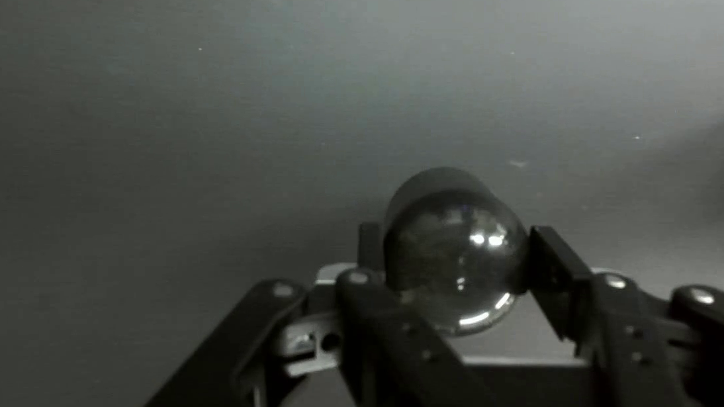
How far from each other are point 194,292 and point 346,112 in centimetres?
14.0

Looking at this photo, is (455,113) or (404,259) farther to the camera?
(455,113)

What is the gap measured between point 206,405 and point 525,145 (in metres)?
0.22

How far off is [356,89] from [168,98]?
10.0 centimetres

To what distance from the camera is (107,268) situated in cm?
28.9

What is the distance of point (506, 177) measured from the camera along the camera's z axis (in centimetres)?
26.6

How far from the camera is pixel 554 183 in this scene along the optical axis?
10.46 inches

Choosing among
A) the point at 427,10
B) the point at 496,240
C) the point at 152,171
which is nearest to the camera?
the point at 496,240

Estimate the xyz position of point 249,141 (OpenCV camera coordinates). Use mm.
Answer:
(-61, -34, 265)

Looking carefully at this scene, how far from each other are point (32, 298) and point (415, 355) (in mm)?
295

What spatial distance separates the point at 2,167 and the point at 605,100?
330 mm

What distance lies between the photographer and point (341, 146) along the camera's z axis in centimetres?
26.4

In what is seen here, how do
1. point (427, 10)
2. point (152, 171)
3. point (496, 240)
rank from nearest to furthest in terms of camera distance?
point (496, 240)
point (427, 10)
point (152, 171)

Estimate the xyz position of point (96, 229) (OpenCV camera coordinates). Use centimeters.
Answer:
(-15.3, 1.5, 28.2)

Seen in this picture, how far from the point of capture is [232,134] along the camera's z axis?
264 millimetres

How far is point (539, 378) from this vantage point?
0.09 metres

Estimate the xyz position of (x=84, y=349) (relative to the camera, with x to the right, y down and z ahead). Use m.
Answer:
(-0.171, 0.090, 0.304)

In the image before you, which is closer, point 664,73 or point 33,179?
point 664,73

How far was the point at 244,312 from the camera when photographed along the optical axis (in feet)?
0.35

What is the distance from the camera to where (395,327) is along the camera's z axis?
0.10m

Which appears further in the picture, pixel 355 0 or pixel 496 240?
pixel 355 0

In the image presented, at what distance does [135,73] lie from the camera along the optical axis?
257 mm
